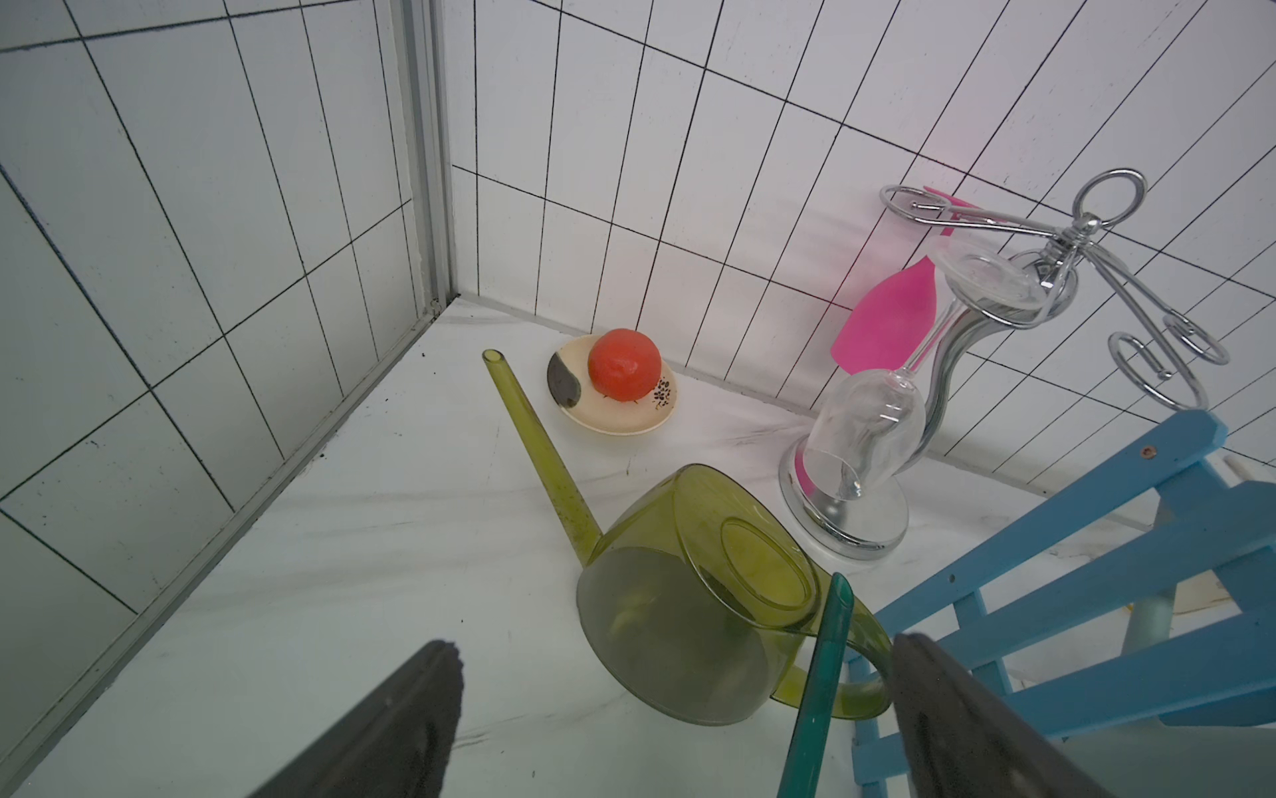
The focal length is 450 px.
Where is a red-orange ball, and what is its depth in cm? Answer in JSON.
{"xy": [625, 363], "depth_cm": 49.1}
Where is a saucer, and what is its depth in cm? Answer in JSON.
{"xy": [607, 414], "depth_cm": 49.9}
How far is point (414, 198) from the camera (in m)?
0.51
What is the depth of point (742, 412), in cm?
57.7
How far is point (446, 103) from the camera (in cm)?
46.2
